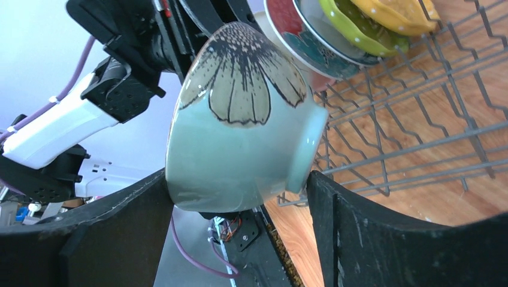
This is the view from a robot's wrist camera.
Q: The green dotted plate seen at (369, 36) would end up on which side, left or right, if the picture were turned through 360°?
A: Right
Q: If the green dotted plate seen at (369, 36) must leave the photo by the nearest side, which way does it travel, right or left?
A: Right
